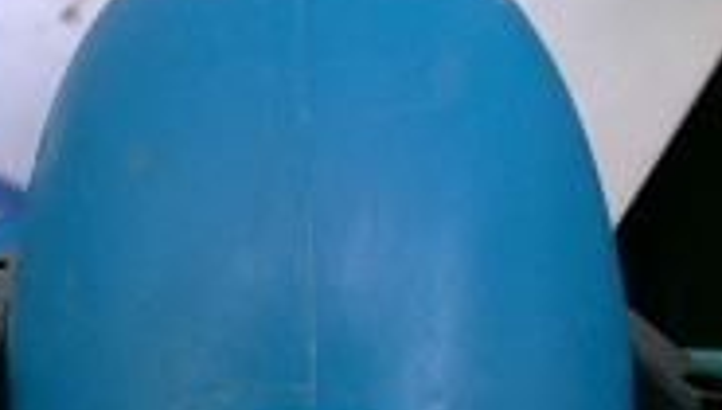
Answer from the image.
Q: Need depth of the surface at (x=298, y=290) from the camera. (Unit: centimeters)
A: 7.6 centimeters.
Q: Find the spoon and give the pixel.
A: There isn't a spoon in this view.
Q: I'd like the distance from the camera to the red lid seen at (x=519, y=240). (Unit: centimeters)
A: No red lid in view, so I can't say.
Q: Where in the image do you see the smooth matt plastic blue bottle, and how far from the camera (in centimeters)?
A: (x=318, y=208), 7.8 centimeters
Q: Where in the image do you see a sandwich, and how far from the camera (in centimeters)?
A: I don't see the sandwich anywhere in the frame.
